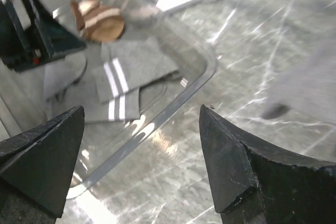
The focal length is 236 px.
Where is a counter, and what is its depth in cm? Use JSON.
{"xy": [186, 156], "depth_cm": 37.9}
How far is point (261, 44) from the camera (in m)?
0.458
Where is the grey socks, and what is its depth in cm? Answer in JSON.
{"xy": [117, 82], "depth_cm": 43.5}
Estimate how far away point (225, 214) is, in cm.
10.0
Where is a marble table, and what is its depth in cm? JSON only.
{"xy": [264, 49], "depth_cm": 45.3}
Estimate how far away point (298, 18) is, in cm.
47.7
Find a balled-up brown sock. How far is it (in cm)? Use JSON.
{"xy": [99, 24], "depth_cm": 49.0}
